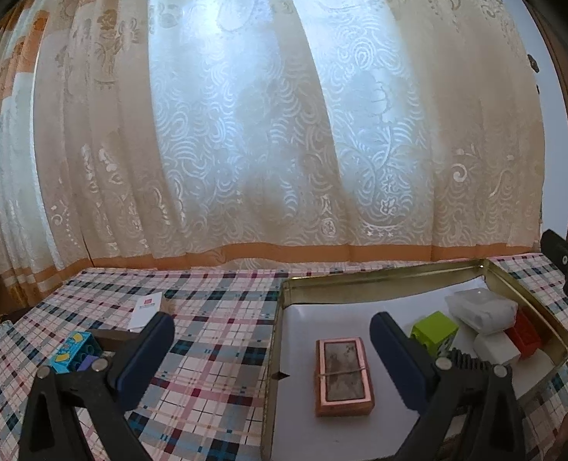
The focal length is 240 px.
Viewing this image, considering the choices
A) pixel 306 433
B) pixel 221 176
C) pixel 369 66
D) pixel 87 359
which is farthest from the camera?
pixel 221 176

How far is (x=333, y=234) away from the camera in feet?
1.197

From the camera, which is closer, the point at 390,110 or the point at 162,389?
the point at 162,389

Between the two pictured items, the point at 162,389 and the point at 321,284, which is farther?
the point at 321,284

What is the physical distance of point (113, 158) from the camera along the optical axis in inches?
14.14

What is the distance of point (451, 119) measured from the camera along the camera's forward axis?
268 millimetres

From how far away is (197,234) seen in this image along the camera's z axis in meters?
0.385

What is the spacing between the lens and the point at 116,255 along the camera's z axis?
0.436 meters

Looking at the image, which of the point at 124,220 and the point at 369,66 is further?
the point at 124,220

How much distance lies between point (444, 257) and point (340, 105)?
0.305 m

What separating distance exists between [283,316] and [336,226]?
0.576ft

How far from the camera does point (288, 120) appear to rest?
0.301 metres

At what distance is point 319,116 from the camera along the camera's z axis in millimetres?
291

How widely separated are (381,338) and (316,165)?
0.268 m

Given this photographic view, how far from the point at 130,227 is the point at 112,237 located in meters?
0.068

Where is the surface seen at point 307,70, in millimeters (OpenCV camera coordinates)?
(34, -219, 268)

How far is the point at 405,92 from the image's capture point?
0.844ft

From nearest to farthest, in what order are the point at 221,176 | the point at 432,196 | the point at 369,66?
the point at 369,66, the point at 432,196, the point at 221,176

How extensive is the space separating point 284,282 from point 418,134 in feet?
0.903

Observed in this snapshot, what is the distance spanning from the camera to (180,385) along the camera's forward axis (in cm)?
17.1

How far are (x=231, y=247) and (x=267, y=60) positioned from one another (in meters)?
0.314

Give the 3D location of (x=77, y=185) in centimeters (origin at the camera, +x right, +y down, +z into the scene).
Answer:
(-46.3, -11.3, 37.5)

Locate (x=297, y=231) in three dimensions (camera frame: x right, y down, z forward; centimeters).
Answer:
(2.1, 0.2, 37.1)
